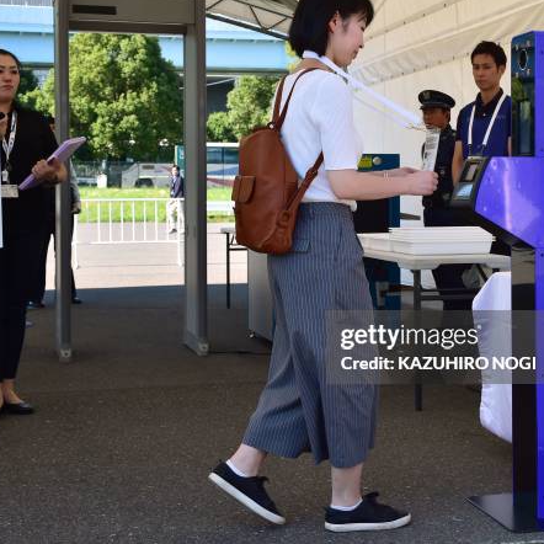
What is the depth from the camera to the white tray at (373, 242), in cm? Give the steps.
Edges: (360, 242), (390, 241)
True size parallel to the image plane ~ 15.4 cm
Size in pixels = sqrt((390 - 360)**2 + (242 - 241)**2) = 30 px
Focal length ~ 990 px
Distance from the camera = focal length * true size / size in pixels = 990 * 15.4 / 30 = 508.2 cm
